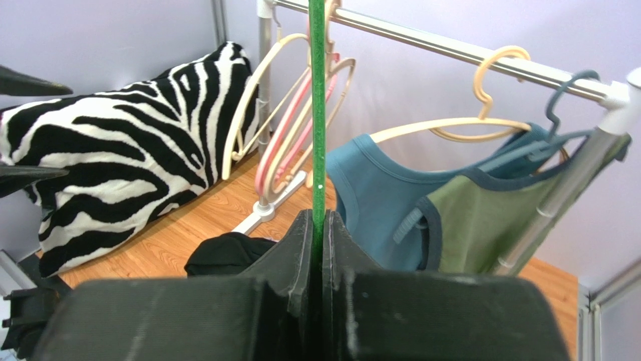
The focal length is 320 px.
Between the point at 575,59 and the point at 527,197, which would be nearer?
the point at 527,197

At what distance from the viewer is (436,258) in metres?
0.455

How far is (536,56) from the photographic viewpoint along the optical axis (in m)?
0.603

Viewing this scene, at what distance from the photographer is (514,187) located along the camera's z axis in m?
0.401

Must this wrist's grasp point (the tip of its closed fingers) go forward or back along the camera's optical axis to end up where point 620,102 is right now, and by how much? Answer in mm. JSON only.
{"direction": "forward", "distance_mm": 163}

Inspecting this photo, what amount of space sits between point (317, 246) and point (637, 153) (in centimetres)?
76.8

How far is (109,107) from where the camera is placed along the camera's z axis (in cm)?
70.5

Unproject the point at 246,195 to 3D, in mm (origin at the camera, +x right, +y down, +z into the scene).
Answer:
(-200, 47, 926)

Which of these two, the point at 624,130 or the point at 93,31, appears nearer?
the point at 624,130

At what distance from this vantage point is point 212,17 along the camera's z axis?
95.3 cm

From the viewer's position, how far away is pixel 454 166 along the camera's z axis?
0.823 metres

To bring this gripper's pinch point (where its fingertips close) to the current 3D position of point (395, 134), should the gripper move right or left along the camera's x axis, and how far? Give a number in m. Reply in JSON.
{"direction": "right", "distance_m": 0.098}

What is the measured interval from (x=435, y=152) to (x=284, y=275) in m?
0.821

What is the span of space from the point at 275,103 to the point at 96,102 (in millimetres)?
498

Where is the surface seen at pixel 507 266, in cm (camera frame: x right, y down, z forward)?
(29.7, 13.6, 49.9)

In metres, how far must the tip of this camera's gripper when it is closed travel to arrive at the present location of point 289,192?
0.785

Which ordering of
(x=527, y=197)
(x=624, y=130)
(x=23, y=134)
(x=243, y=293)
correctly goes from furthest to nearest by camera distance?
(x=23, y=134) > (x=527, y=197) > (x=624, y=130) > (x=243, y=293)

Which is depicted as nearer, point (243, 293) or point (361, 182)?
point (243, 293)

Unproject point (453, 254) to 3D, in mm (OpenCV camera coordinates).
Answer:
(188, 103, 441)

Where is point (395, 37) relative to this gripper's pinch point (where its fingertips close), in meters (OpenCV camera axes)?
(0.102, -0.199, 0.263)

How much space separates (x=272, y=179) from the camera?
0.419 m

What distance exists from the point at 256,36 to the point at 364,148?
707mm

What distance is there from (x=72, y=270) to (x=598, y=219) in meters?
1.173

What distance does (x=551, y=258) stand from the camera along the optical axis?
2.659ft

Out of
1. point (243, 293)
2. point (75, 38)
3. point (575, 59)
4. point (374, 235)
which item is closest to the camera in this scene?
point (243, 293)

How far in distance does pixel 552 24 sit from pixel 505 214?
1.236 ft

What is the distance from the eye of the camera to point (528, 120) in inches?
26.37
